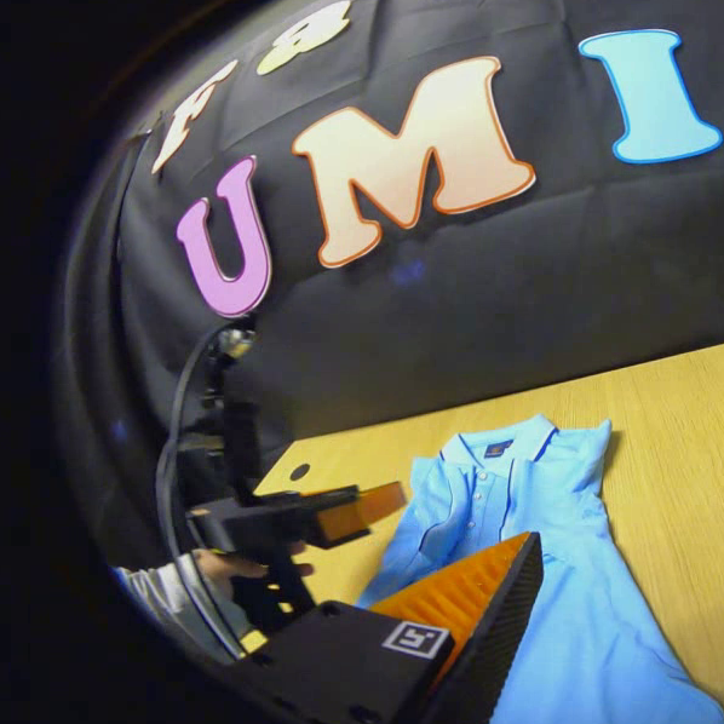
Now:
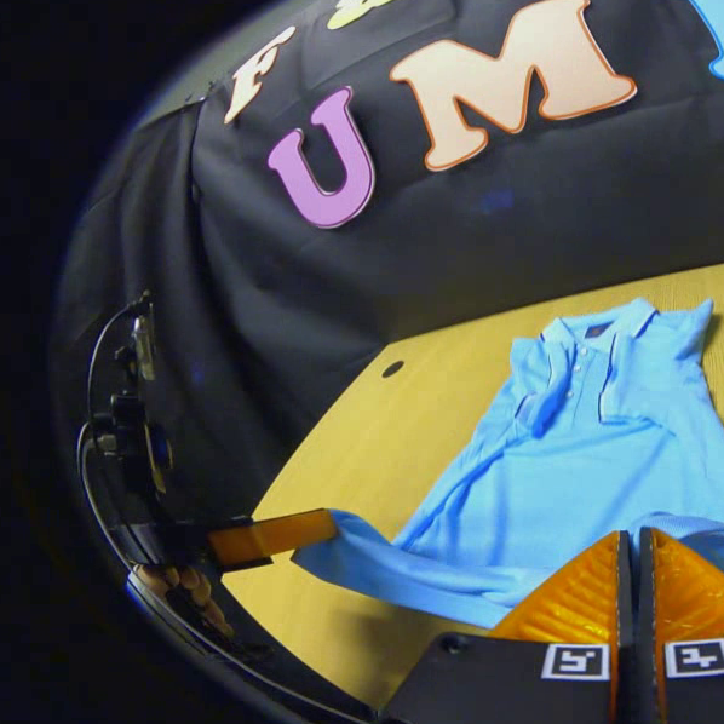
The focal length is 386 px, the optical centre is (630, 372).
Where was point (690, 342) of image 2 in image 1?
[588, 471]
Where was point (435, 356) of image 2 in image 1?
[340, 461]
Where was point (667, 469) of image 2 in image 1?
[573, 602]
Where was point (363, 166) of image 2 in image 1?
[261, 253]
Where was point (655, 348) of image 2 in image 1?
[554, 475]
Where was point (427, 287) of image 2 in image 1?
[328, 387]
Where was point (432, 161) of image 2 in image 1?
[326, 256]
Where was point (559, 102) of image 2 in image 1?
[455, 193]
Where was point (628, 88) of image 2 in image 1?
[527, 176]
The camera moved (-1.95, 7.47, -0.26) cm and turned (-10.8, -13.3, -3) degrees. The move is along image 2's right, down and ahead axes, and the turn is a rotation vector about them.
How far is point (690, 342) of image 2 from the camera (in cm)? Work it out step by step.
Same point in image 1: (588, 471)
Lens distortion: too large to triangulate
Depth by eye ≈ 39.9 cm
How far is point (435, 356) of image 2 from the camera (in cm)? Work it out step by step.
Same point in image 1: (340, 461)
Lens distortion: too large to triangulate
Depth by eye ≈ 60.6 cm
